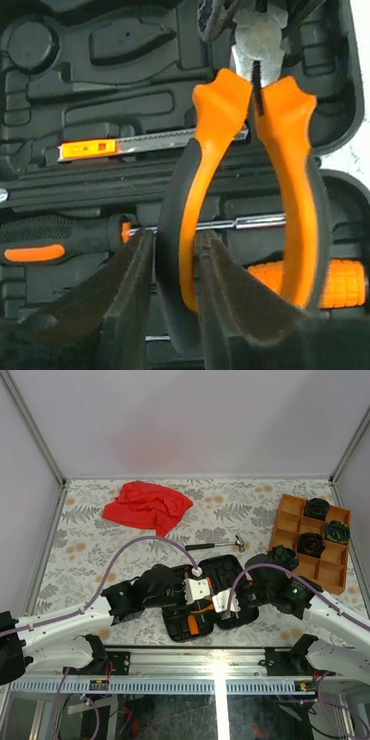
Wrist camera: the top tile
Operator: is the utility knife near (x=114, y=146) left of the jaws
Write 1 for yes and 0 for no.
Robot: 1
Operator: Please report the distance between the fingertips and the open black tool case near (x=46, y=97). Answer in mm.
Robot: The straight-line distance between the gripper tips and the open black tool case near (x=46, y=97) is 198 millimeters.
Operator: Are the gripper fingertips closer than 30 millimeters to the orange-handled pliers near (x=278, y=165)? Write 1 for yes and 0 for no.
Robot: 0
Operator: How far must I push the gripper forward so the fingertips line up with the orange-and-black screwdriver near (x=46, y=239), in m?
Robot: For the fingertips to be even with the orange-and-black screwdriver near (x=46, y=239), the arm must advance 0.07 meters.
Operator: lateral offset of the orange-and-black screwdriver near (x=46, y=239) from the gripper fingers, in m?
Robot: The horizontal offset in the image from the tool tip to the orange-and-black screwdriver near (x=46, y=239) is 0.08 meters to the left.
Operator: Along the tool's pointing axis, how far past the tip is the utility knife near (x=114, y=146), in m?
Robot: The gripper's remaining advance to be level with the utility knife near (x=114, y=146) is 0.11 meters.
